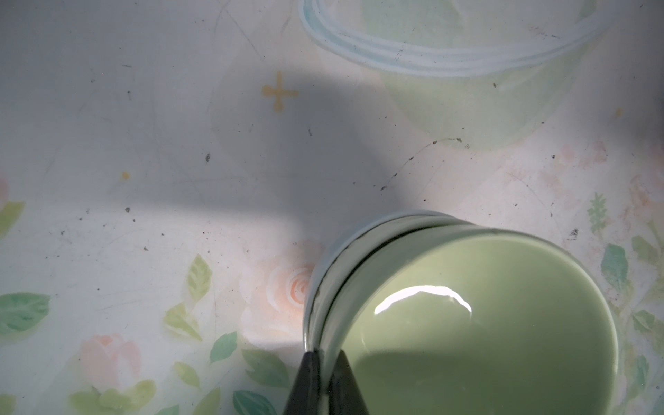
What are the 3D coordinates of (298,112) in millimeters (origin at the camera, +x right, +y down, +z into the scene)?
(-18, -71, 163)

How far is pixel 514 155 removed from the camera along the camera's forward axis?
194mm

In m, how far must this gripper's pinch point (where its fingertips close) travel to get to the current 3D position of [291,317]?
0.09

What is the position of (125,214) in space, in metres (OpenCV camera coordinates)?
(-0.132, -0.005, 0.155)

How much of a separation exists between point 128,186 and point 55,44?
0.08m

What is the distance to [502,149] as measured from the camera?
0.630 ft

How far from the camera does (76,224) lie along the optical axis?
15.1 centimetres

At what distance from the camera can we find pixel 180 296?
168 millimetres

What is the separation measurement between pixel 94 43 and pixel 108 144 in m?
0.06

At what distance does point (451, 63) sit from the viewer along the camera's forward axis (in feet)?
0.57

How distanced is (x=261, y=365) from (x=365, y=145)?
0.586ft

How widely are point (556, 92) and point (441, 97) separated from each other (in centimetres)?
10.4

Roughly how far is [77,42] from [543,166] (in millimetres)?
345

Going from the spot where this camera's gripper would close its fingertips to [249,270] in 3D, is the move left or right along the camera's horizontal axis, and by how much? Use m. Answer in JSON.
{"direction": "left", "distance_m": 0.056}

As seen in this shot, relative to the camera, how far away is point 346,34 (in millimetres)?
161

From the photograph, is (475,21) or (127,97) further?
(475,21)

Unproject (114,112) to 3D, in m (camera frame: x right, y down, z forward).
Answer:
(-0.132, -0.064, 0.146)

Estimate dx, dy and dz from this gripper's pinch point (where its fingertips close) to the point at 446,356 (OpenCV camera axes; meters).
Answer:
(0.065, 0.017, 0.030)

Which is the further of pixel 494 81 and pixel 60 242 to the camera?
pixel 494 81

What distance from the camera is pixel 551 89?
191 mm

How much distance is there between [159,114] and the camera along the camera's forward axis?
150 millimetres

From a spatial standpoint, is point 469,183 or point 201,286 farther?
point 469,183

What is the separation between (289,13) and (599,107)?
267 mm

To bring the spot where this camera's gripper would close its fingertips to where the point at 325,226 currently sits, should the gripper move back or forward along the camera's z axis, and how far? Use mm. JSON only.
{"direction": "forward", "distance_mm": 82}

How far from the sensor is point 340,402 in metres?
0.07
